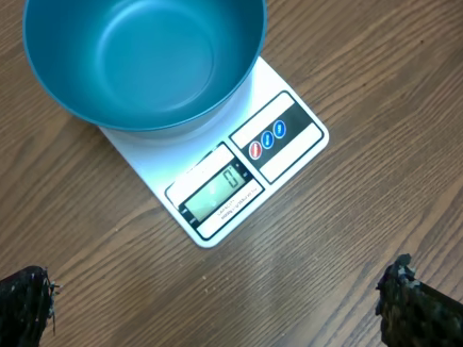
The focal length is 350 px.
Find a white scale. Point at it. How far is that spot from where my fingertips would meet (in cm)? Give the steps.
Where the fingertips would meet: pixel (216, 287), depth ≈ 9.5 cm
White scale: pixel (212, 168), depth ≈ 29.7 cm
Forward = object depth − fingertip depth = 29.7 − 9.5 = 20.2 cm
Right of the fingertips ≈ -0.5 cm
Down from the fingertips ≈ -3.0 cm
Distance = √(forward² + right² + down²) = √(20.2² + (-0.5)² + (-3.0)²) = 20.4 cm
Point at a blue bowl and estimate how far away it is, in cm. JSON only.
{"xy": [144, 39], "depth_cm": 30.0}
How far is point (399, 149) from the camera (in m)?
0.32
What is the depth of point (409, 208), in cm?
30.9
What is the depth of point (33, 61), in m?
0.23
